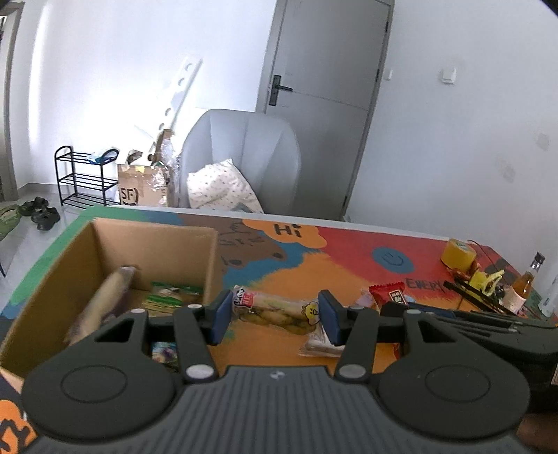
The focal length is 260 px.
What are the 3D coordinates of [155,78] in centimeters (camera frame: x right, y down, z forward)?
(-88.1, -112.5, 148.4)

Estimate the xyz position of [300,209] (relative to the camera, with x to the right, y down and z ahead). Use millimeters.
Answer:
(196, -211, 2152)

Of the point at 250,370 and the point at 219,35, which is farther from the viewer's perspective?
the point at 219,35

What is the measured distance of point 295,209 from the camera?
2.148 metres

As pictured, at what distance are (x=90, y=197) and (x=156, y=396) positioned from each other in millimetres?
2394

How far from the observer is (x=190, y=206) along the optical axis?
928mm

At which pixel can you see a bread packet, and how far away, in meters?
(276, 309), 0.137 meters

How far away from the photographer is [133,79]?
57.30 inches

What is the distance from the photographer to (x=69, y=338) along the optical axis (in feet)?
0.563

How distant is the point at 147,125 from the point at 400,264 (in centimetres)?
190.2

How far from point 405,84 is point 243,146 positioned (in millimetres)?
1150

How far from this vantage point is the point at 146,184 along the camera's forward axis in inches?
62.97

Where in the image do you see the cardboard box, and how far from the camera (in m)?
(105, 265), 0.268 m

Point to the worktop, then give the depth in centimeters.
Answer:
[349,258], 46.2 centimeters

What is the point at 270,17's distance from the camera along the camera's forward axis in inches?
53.26

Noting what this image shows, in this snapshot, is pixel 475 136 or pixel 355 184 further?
pixel 355 184

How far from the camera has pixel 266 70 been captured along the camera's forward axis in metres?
1.557

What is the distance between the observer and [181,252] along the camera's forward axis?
10.73 inches

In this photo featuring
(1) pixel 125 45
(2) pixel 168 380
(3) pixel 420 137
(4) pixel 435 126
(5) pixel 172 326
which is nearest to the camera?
(2) pixel 168 380

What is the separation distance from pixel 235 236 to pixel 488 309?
0.505 metres
